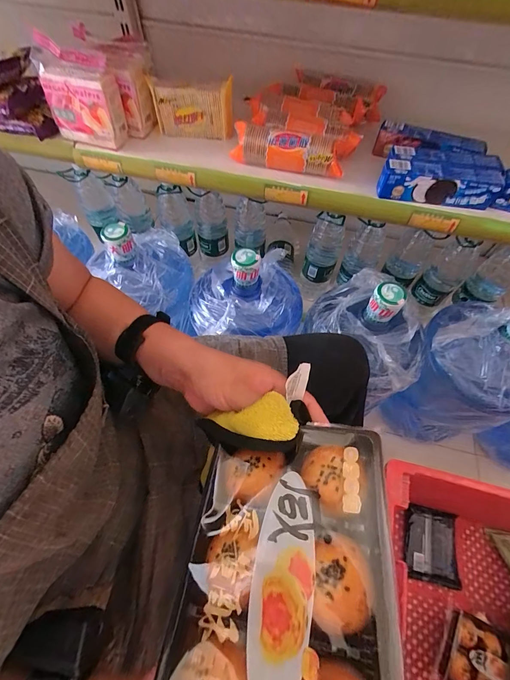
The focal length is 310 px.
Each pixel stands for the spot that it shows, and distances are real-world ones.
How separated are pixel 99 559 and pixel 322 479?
0.240m

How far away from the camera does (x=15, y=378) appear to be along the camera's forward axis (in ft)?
0.687

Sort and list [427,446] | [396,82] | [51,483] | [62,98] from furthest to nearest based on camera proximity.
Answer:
[427,446] > [396,82] > [62,98] > [51,483]

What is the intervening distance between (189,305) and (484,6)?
660 mm

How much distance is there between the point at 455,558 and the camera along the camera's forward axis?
767 mm

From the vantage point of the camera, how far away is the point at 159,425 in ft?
1.292

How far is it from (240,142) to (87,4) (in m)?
0.505

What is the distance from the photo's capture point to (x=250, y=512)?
23.1 cm

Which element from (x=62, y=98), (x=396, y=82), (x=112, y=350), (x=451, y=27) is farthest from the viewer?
(x=396, y=82)

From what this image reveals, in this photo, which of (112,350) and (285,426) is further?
(112,350)

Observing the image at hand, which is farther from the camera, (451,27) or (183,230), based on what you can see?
(183,230)

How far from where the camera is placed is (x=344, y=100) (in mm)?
682

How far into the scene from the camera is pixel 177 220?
2.530ft

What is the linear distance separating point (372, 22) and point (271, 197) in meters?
0.334

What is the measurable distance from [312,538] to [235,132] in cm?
74.3

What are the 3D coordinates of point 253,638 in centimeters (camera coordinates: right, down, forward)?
(-0.1, 17.6, 18.3)

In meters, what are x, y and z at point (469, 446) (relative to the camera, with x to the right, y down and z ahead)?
(0.641, 0.318, 0.925)

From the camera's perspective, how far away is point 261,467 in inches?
10.11

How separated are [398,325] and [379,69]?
60.3 centimetres

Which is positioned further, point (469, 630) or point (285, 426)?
point (469, 630)

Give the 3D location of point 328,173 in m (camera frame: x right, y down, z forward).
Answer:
(0.149, -0.338, 0.630)

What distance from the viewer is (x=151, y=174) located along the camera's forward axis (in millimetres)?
684

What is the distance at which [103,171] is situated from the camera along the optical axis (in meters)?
0.704
